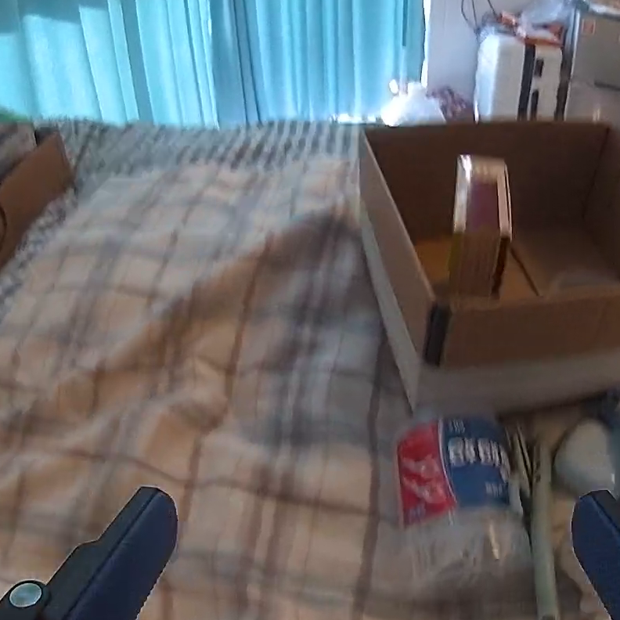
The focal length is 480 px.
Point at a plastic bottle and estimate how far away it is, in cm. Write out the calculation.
Location: (455, 477)
Opposite edges: (401, 514), (518, 497)
Size in pixels = sqrt((518 - 401)**2 + (514 - 497)**2) = 118 px
Real size ~ 5.5 cm
Distance = focal length * real size / size in pixels = 480 * 5.5 / 118 = 22.4 cm
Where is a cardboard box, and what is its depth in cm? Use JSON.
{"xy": [548, 321], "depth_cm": 21.1}
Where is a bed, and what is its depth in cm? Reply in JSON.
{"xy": [251, 368], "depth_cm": 29.4}
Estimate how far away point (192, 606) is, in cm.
19.6
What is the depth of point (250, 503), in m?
0.234
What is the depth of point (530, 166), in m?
0.350
